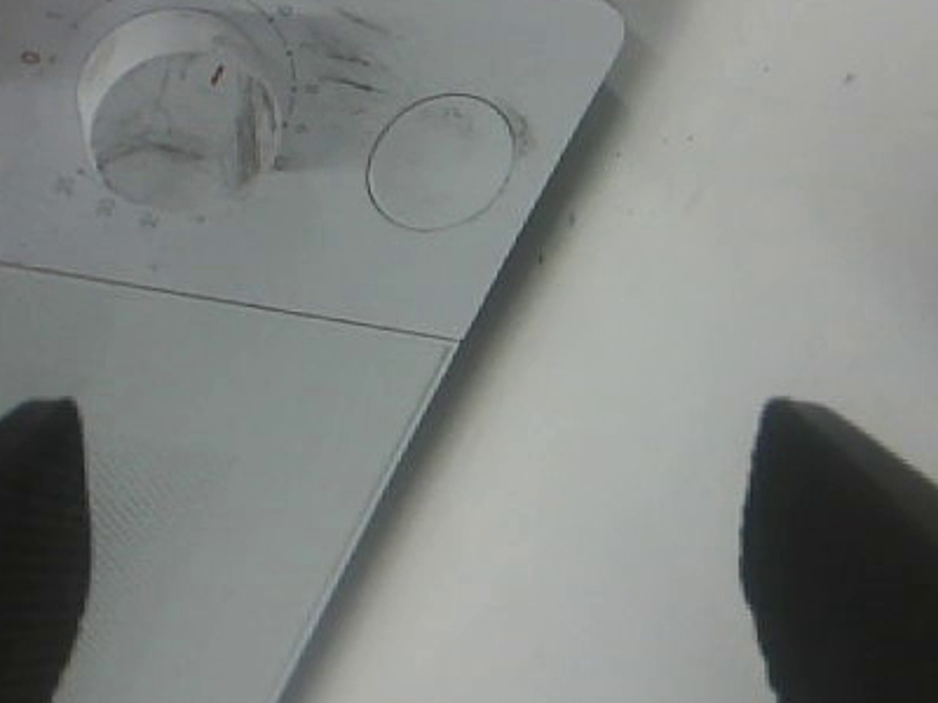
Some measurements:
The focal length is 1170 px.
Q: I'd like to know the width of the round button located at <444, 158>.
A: About 0.035 m, judging by the image.
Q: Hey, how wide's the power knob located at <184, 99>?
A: Around 0.038 m across.
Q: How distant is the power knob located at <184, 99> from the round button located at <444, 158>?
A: 0.069 m
